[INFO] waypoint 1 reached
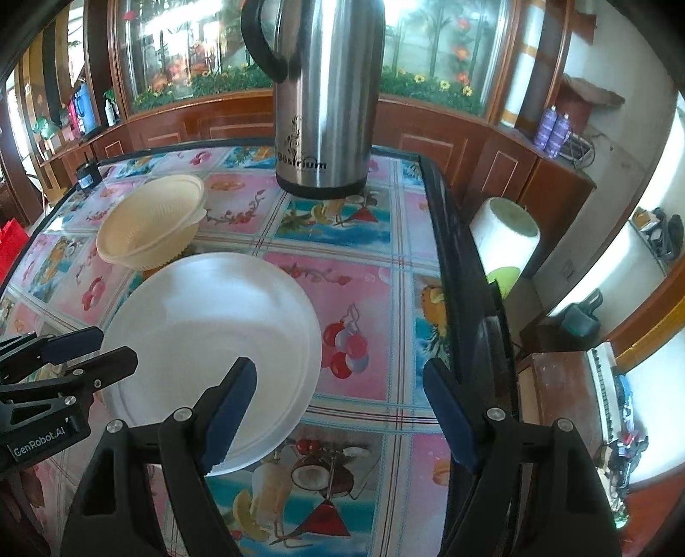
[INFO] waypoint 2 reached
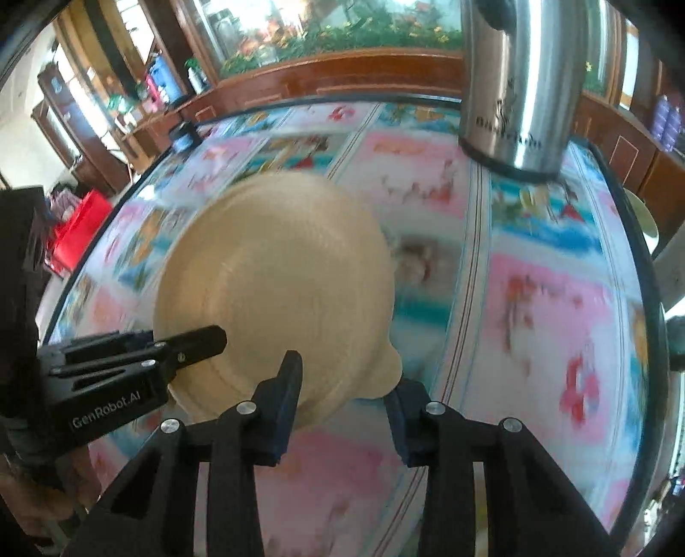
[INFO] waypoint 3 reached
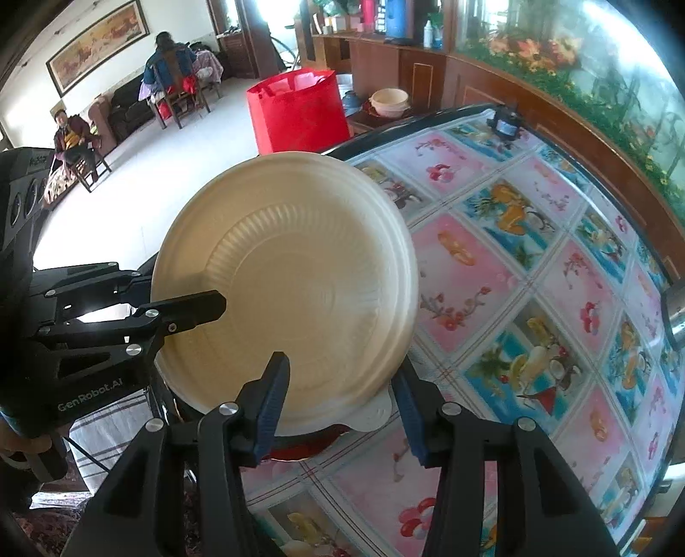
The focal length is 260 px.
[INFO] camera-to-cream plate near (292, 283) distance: 0.155 m
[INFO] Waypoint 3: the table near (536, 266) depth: 0.255 m
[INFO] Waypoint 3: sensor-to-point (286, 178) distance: 0.143 m
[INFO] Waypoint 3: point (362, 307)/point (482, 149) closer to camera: point (362, 307)
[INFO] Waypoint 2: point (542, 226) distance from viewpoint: 0.174 m
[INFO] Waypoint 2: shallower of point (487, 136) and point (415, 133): point (487, 136)
